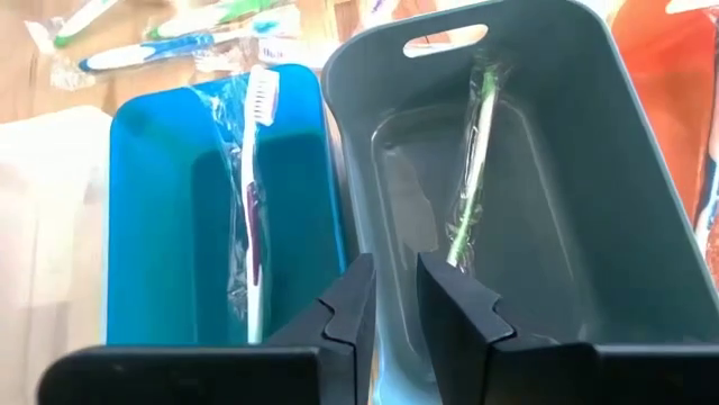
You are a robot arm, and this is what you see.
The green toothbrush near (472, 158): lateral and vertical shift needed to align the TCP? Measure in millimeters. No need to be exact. 53 millimetres to the right and 3 millimetres up, roughly.
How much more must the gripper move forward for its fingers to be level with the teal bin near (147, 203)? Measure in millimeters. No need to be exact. 116 millimetres forward.
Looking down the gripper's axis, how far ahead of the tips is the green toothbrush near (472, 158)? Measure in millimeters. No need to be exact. The green toothbrush near (472, 158): 121 millimetres.
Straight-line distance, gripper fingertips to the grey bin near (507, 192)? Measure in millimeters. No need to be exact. The grey bin near (507, 192) is 151 millimetres away.
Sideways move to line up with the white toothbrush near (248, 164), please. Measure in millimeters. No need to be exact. 79 millimetres to the left, approximately.
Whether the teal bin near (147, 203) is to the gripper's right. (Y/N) N
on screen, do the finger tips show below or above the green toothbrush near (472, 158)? In the camera image, the finger tips are below the green toothbrush near (472, 158).
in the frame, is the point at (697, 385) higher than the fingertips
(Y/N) N.
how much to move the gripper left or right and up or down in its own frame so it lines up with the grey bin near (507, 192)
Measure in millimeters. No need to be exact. To line the gripper up with the grey bin near (507, 192) in its own frame, it should move 80 millimetres to the right and 21 millimetres down.
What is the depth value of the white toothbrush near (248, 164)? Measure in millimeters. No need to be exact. I'd estimate 209 millimetres.
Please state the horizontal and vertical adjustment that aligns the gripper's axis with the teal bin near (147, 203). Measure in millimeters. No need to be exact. The in-plane displacement from the gripper axis to the teal bin near (147, 203) amounts to 149 millimetres to the left and 25 millimetres down.
